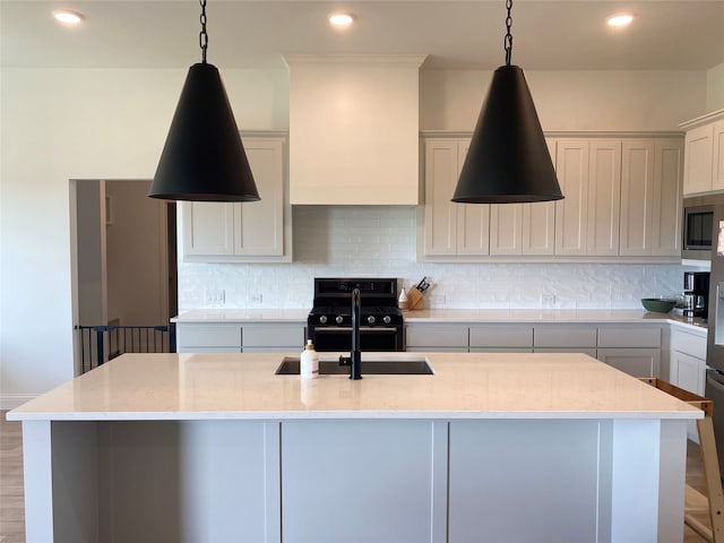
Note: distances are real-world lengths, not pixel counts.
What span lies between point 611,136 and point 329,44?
7.67ft

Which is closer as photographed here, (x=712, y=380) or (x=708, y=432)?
(x=708, y=432)

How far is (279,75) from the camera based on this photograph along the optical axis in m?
4.40

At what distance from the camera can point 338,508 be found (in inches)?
79.9

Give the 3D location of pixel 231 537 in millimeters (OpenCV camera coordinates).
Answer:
(-521, 1061, 2057)

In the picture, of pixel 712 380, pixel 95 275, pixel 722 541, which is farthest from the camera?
pixel 95 275

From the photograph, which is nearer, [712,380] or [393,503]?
[393,503]

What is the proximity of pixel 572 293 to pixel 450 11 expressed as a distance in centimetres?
261

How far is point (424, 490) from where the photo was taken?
203cm

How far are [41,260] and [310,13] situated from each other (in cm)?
316

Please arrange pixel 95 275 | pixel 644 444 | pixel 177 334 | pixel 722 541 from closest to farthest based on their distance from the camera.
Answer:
pixel 644 444 < pixel 722 541 < pixel 177 334 < pixel 95 275

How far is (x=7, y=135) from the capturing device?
4.40 m

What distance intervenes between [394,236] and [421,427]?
8.67 ft

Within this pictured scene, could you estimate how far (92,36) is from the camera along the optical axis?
11.9 ft

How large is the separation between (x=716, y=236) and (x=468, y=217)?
1661mm

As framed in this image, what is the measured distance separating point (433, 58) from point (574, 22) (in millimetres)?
1072

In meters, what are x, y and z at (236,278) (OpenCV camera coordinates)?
(-1.09, 0.06, 4.52)

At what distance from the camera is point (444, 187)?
4.14 metres

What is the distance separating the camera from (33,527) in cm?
182

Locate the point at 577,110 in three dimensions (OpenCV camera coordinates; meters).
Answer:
(1.85, -1.38, 4.42)

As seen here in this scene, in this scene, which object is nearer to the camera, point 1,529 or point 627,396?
point 627,396

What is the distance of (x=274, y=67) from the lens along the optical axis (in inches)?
170

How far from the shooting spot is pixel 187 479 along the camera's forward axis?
2.06 metres
